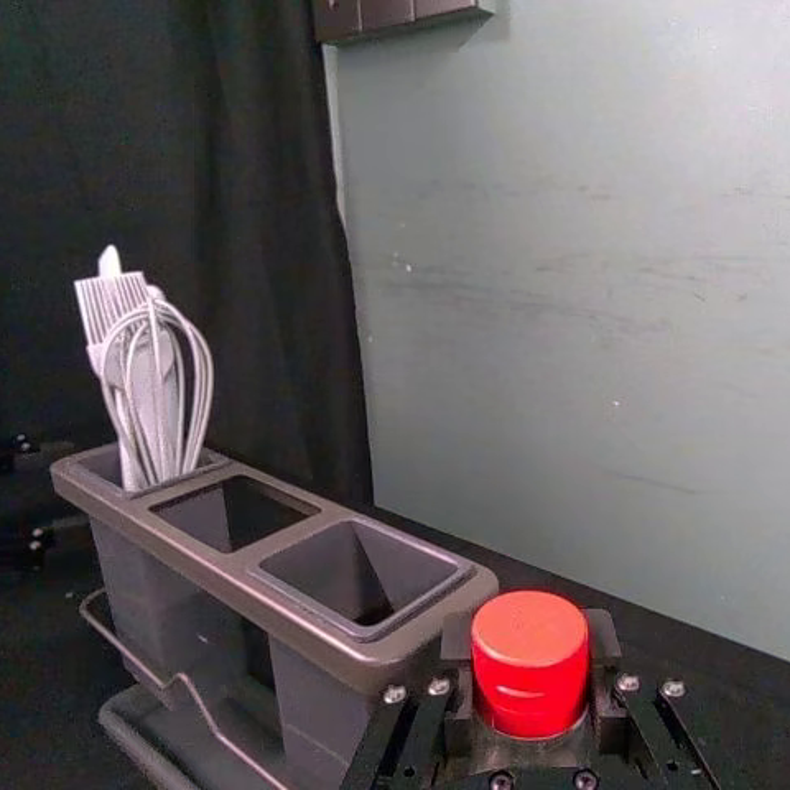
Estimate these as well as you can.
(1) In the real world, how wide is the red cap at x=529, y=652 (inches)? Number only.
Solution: 1.0
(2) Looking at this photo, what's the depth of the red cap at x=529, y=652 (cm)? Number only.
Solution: 13.7
